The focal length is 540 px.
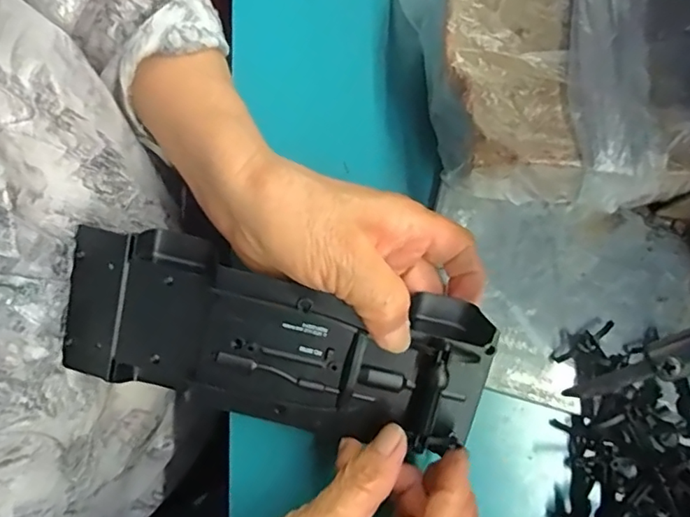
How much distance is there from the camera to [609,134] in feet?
0.801

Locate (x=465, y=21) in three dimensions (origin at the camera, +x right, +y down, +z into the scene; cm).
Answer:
(5.8, -11.4, 26.1)

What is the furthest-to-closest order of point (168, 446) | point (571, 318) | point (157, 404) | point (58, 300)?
point (168, 446)
point (157, 404)
point (571, 318)
point (58, 300)

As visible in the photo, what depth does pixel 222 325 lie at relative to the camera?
0.816ft

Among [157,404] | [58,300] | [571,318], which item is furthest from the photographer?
[157,404]

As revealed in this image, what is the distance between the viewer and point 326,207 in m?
0.230

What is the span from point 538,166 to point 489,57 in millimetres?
56

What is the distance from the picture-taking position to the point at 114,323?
0.257 metres

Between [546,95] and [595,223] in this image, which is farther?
[595,223]

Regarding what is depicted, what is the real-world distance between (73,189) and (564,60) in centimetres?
23.5

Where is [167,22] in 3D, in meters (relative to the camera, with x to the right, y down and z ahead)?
(-0.091, -0.120, 0.278)

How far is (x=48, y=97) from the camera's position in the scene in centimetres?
23.9

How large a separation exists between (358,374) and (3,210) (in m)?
0.160

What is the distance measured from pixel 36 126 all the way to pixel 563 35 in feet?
0.794

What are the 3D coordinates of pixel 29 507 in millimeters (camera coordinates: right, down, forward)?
(-136, 108, 235)

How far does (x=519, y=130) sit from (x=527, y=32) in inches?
1.92

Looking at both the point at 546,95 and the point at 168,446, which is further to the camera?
the point at 168,446

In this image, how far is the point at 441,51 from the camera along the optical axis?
0.872 feet

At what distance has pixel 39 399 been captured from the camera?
0.756 feet

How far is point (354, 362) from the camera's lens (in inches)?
9.79

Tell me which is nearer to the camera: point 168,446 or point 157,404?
point 157,404

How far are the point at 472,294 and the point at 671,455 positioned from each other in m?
0.124

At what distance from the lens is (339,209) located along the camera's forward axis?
0.230 m
